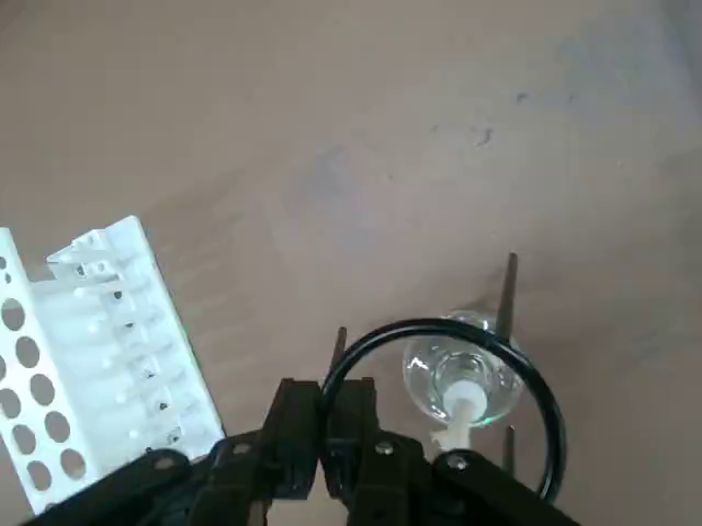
the point at (678,35) z-depth = 26.9cm
the point at (82,432) camera distance = 28.9cm
straight-line distance the point at (328,277) to the point at (678,35) = 28.4cm
